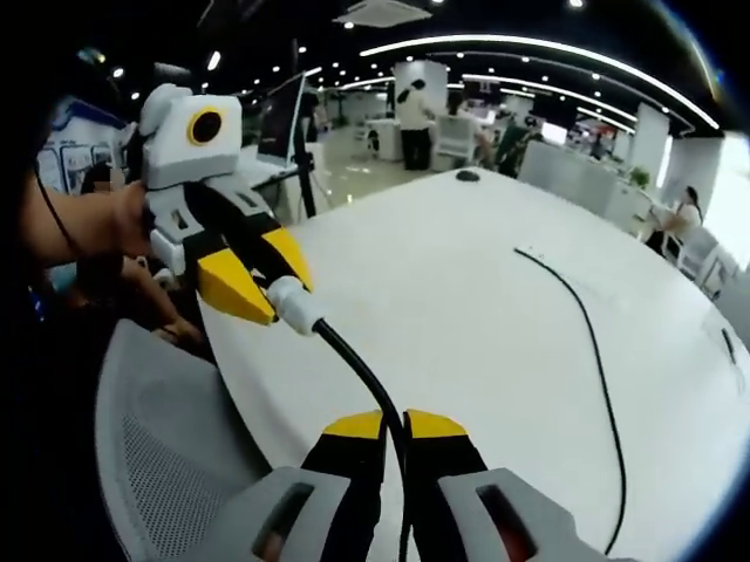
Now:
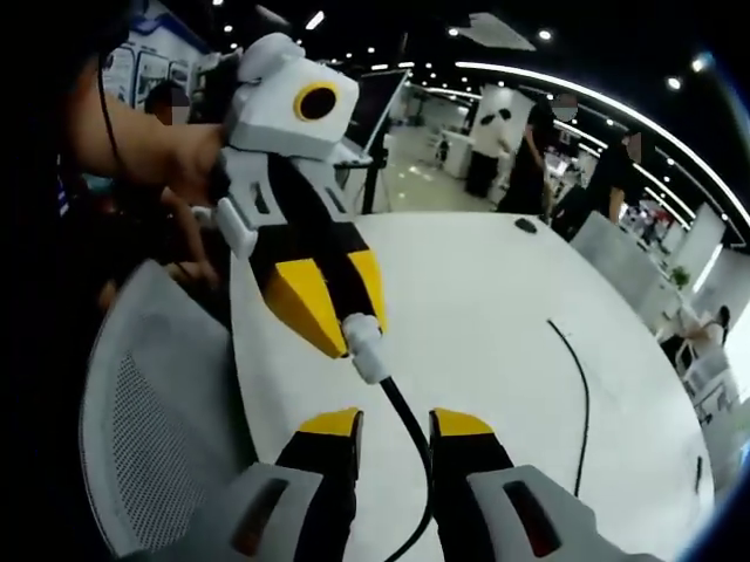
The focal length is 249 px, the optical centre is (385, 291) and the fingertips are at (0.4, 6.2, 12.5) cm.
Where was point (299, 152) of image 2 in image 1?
[206, 173]
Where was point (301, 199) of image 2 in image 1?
[215, 208]
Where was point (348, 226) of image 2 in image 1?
[261, 215]
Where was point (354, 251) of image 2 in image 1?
[267, 231]
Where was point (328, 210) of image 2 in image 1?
[240, 208]
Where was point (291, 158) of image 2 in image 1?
[202, 180]
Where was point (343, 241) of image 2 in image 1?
[257, 228]
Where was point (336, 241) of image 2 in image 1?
[251, 230]
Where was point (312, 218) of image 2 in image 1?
[226, 219]
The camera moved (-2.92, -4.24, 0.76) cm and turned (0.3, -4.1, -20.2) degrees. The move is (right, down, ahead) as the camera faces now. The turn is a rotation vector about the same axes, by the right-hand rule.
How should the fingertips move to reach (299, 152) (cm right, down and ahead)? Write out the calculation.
In image 1: (206, 173)
Lens distortion: too large to triangulate
Estimated depth ≈ 13.1 cm
Right of the camera ≈ -5.4 cm
Down from the camera ≈ -8.7 cm
From the fingertips = (right, down, depth) - fingertips = (-5.4, -8.7, 13.1) - (0.4, 6.2, 12.5) = (-5.8, -14.9, 0.6) cm
Would closing now pinch that exact spot? no
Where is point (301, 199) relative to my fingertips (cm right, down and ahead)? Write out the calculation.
In image 1: (215, 208)
Lens distortion: too large to triangulate
Estimated depth ≈ 13.8 cm
Right of the camera ≈ -5.1 cm
Down from the camera ≈ -5.6 cm
From the fingertips = (right, down, depth) - fingertips = (-5.1, -5.6, 13.8) - (0.4, 6.2, 12.5) = (-5.5, -11.8, 1.3) cm
Would closing now pinch that exact spot? no
